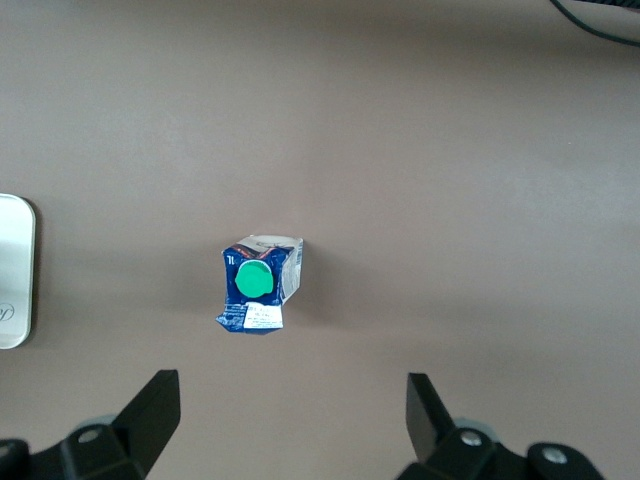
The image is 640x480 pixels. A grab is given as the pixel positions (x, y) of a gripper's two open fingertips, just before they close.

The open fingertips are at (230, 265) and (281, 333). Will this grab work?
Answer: No

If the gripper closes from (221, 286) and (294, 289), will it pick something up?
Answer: Yes

